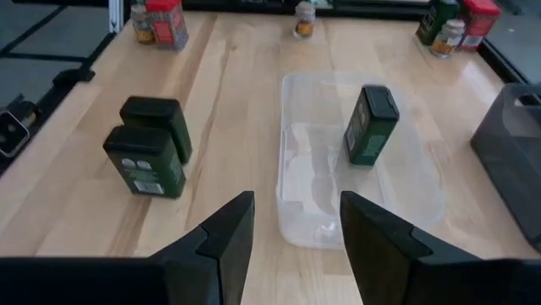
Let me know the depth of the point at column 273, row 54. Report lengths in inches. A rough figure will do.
Somewhere near 20 in.
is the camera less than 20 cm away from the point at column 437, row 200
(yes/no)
No
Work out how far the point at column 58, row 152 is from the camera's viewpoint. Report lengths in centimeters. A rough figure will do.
It's about 35 cm away.
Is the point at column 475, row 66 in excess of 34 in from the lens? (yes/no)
No
